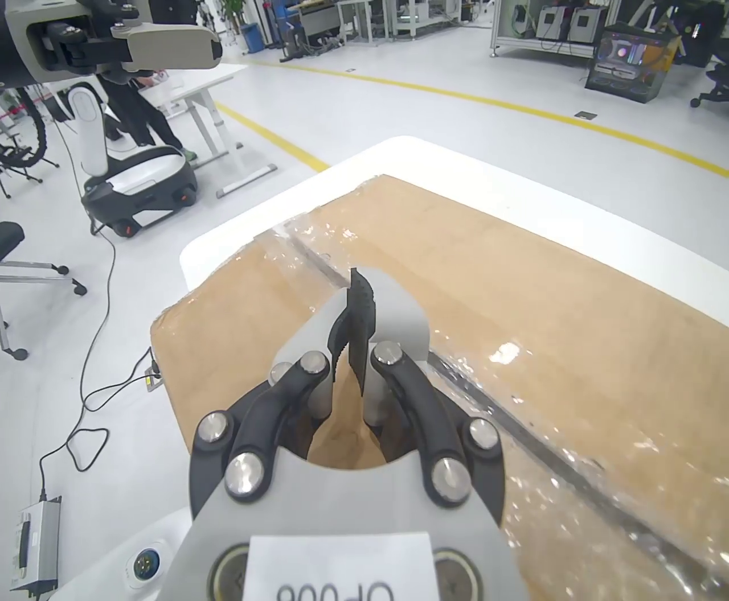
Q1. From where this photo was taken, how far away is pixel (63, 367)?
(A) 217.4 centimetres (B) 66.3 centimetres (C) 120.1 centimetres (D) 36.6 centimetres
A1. C

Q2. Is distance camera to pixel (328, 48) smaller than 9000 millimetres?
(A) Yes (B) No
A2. A

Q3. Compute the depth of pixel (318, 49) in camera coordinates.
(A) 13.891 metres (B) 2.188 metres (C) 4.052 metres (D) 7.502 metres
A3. C

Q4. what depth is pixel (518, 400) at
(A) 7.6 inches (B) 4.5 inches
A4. B

